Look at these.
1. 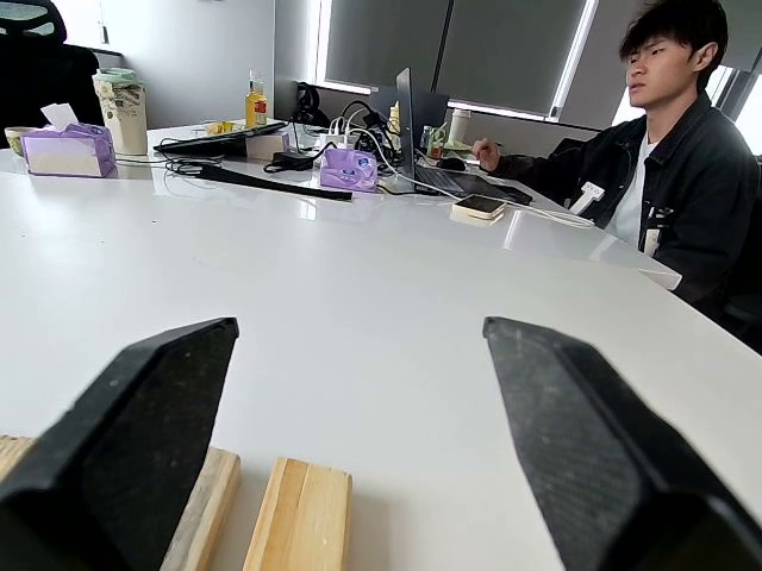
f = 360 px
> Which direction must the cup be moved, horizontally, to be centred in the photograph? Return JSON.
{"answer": "right"}
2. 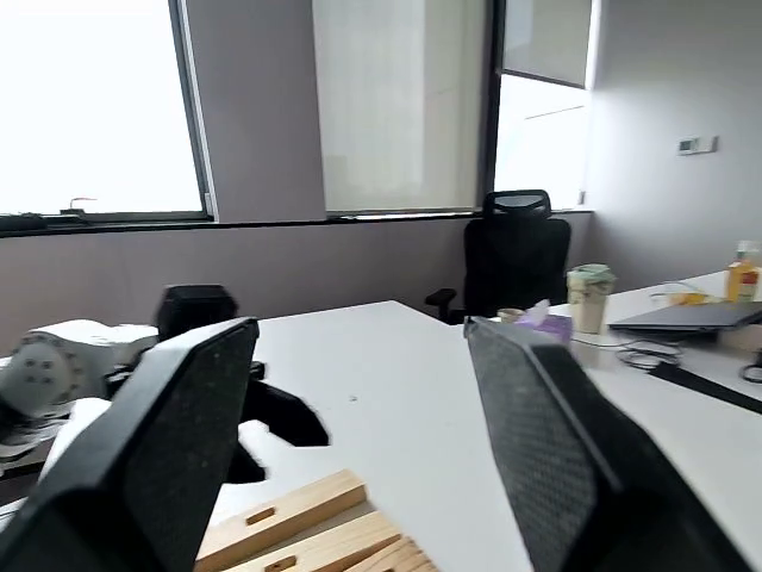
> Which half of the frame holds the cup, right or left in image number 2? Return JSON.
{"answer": "right"}
